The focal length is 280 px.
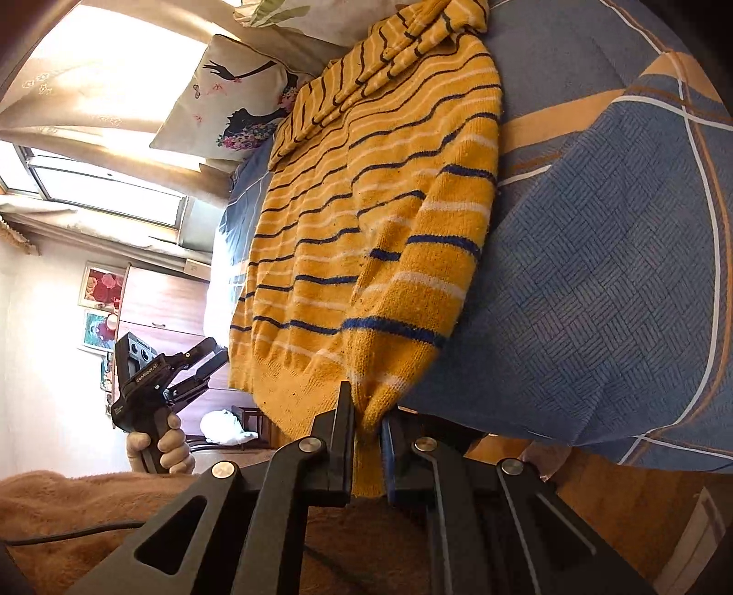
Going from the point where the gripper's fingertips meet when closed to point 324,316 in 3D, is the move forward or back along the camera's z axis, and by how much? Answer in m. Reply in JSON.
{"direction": "forward", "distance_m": 0.078}

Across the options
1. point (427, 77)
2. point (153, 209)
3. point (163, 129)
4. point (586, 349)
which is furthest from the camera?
point (153, 209)

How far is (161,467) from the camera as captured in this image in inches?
8.28

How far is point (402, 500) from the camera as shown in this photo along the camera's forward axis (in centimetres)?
6.4

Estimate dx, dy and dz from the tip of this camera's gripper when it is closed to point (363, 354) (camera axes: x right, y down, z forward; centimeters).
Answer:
(-0.1, -2.1, -2.5)

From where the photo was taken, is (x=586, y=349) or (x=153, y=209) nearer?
(x=586, y=349)

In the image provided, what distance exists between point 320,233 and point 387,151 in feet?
0.316

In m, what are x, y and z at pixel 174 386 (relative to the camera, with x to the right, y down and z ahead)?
(-0.226, 0.090, 0.276)

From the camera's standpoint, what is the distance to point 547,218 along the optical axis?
0.090 m

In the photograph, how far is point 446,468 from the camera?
0.217 feet

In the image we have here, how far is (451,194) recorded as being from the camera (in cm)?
11.4

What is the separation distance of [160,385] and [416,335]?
29.4 cm

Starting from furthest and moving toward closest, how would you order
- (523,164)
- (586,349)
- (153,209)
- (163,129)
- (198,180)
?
(153,209), (198,180), (163,129), (523,164), (586,349)

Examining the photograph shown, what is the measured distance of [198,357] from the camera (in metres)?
0.291

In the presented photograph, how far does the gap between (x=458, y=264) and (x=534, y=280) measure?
0.033 meters

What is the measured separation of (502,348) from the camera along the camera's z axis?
0.108 m

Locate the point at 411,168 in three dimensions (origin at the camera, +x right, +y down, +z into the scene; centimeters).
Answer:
(3.3, -9.6, 16.7)

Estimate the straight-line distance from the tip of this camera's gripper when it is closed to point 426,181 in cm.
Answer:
11.9

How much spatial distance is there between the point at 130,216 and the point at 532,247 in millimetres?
2096

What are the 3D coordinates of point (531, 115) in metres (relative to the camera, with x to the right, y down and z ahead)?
(0.096, -0.113, 0.109)

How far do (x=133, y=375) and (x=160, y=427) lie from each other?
0.211ft

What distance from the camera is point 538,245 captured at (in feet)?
0.314

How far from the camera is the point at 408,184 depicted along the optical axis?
6.35 inches

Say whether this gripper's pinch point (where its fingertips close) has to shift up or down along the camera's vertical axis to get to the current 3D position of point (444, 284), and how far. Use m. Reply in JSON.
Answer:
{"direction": "up", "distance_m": 0.047}

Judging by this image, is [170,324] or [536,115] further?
[170,324]

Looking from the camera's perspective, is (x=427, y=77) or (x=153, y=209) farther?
(x=153, y=209)

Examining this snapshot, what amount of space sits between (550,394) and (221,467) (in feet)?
0.399
